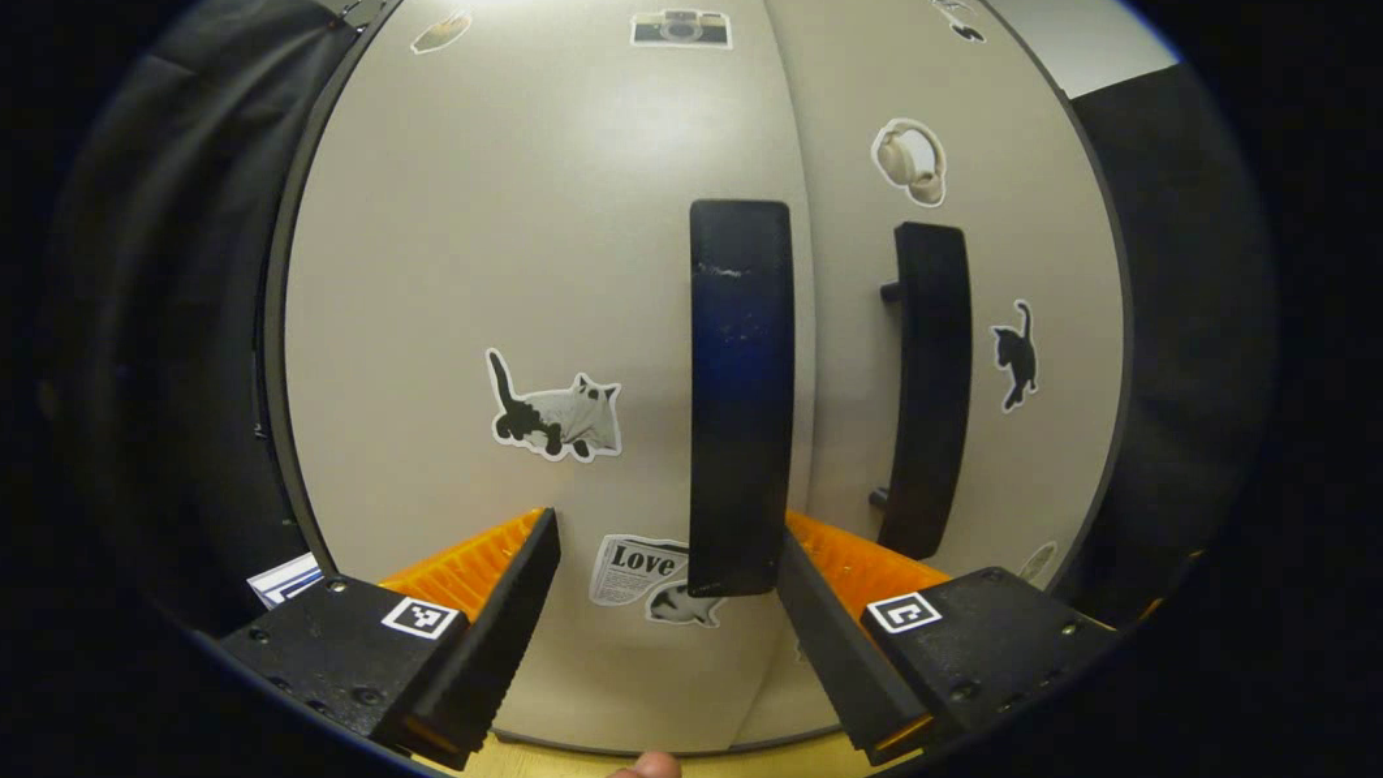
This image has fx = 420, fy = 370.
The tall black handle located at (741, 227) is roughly 2.9 cm across.
